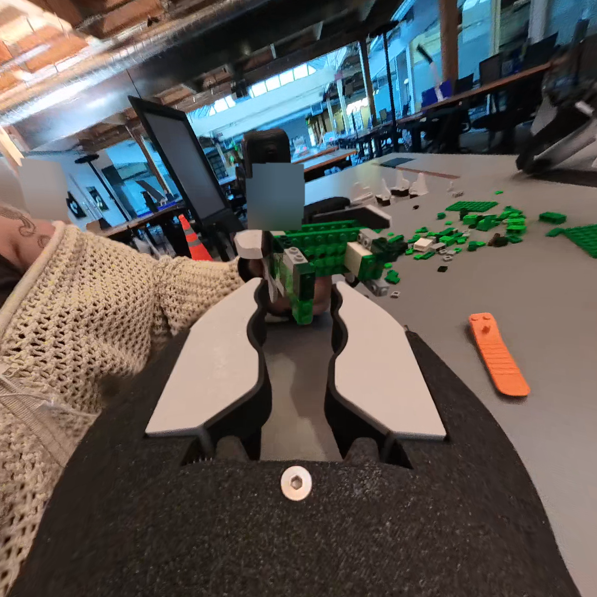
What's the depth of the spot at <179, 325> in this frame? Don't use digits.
Fourteen inches.

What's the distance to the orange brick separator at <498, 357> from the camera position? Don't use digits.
Seven inches.

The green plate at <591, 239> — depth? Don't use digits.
Ten inches.

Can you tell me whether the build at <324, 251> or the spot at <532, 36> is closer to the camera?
The build at <324, 251>.

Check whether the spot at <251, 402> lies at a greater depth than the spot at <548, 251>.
No.

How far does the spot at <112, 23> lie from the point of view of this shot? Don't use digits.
One hundred forty-four inches.

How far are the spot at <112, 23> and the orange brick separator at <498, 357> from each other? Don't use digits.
Two hundred thirty inches.

